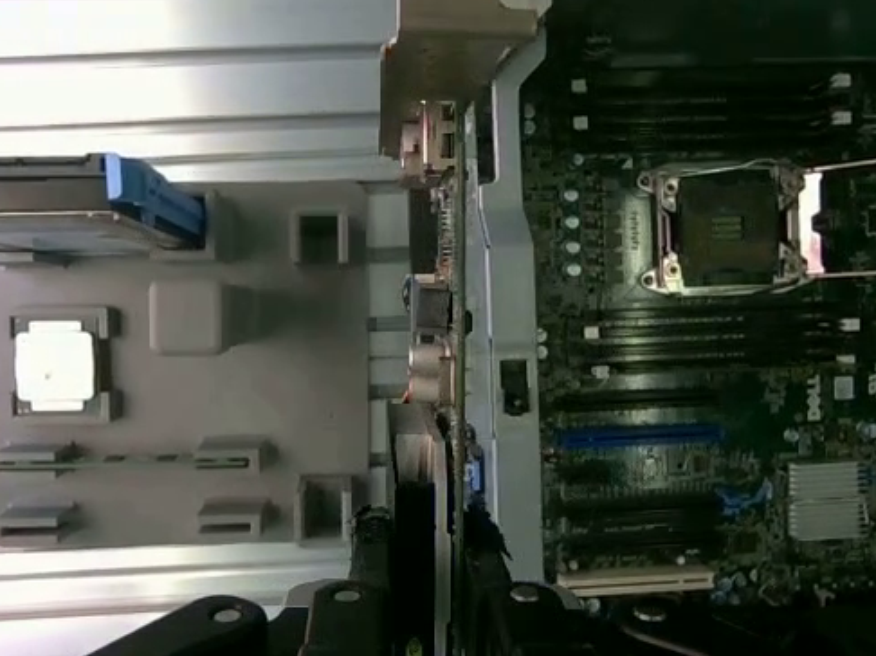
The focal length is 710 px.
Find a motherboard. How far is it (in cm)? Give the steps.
Pixel: (748, 227)
Edges: (746, 65), (746, 602)
Size in the image = 602 - 65 = 537 px
Actual size ≈ 30.7 cm
Depth = focal length * actual size / size in the image = 710 * 30.7 / 537 = 40.6 cm
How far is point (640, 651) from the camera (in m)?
0.096
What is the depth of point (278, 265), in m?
0.406
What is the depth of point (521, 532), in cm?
24.9
